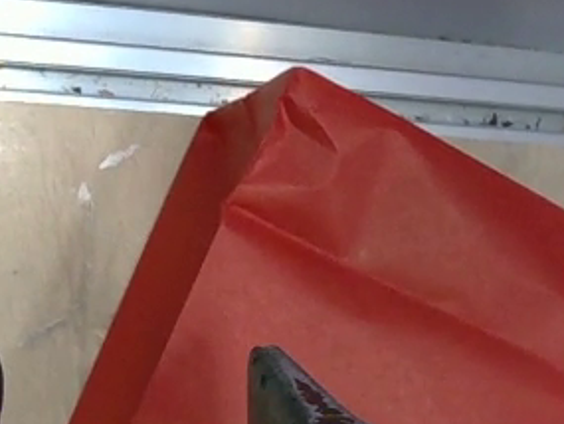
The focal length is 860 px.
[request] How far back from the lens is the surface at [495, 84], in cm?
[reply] Its depth is about 36.3 cm.
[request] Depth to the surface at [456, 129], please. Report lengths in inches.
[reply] The surface at [456, 129] sits about 13.6 in away.
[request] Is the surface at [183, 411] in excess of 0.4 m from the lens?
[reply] Nope.
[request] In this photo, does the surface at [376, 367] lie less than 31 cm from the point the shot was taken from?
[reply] Yep.
